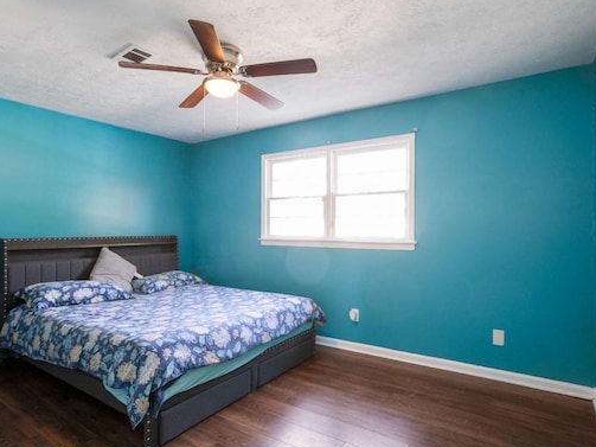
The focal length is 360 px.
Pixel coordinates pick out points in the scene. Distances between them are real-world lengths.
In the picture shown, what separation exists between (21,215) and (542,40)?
4.73m

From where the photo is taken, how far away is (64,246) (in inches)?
142

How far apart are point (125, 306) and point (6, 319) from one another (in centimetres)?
110

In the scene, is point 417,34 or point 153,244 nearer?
point 417,34

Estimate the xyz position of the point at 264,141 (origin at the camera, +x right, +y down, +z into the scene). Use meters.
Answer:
(-0.45, -1.07, 4.62)

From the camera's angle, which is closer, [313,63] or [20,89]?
[313,63]

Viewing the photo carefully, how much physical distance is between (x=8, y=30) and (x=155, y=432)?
2.71 m

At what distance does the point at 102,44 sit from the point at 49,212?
2184 mm

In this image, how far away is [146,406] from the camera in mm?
1960

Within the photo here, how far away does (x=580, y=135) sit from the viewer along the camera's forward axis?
2976mm

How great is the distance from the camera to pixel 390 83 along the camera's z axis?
323 cm

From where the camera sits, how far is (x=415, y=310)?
11.9 feet

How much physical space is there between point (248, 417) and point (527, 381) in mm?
2324

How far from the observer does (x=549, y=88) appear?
3.07 meters

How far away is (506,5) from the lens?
2.14 metres

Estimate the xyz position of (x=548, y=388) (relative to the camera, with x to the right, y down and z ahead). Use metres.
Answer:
(1.98, 1.32, 3.05)

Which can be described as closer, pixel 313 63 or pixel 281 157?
pixel 313 63

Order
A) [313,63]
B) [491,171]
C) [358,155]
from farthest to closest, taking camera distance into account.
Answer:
[358,155]
[491,171]
[313,63]

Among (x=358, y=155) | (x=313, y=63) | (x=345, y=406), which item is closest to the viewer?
(x=313, y=63)

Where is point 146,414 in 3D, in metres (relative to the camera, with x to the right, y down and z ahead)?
(-0.89, 1.11, 2.01)

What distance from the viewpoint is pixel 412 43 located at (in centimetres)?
253

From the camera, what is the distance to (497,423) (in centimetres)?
252

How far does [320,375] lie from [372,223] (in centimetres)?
163
